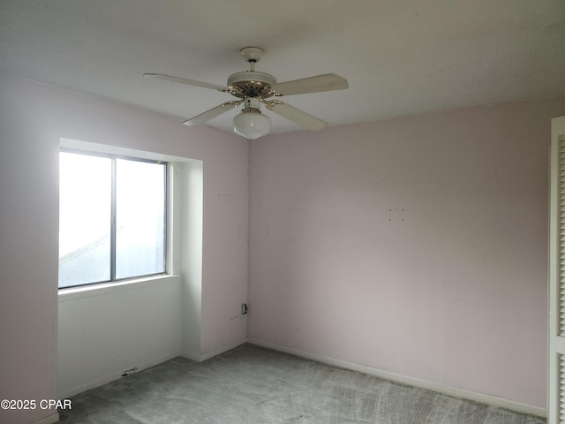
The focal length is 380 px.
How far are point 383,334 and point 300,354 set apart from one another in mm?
929

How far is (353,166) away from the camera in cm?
361

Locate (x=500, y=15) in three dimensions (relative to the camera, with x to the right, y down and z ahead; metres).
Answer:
(0.94, -0.84, 1.63)

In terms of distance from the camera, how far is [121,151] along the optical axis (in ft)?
10.6

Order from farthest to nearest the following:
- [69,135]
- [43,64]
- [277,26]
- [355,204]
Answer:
[355,204] > [69,135] > [43,64] > [277,26]

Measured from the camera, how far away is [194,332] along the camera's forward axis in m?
3.77

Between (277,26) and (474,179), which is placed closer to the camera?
(277,26)

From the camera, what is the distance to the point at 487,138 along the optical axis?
2963 millimetres

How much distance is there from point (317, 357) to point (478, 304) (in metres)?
1.60

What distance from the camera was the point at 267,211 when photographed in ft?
13.6

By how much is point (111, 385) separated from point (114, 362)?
188 millimetres

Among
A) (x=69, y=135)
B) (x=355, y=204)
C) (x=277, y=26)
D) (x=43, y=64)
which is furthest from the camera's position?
(x=355, y=204)

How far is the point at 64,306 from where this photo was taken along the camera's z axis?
2.96 m

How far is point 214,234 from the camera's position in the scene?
388cm

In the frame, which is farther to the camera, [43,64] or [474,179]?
[474,179]

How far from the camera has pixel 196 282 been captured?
3783 mm

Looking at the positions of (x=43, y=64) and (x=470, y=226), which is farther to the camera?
(x=470, y=226)

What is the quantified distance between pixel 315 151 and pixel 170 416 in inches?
103

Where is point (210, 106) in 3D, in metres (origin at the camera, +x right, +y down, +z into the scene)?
(-0.57, -0.84, 3.03)

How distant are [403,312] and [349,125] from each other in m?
1.77

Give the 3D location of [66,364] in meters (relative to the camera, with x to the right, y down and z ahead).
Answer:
(-1.68, 1.19, 2.96)

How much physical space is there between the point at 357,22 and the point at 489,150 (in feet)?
5.97

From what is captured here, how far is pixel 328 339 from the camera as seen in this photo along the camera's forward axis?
3732 millimetres
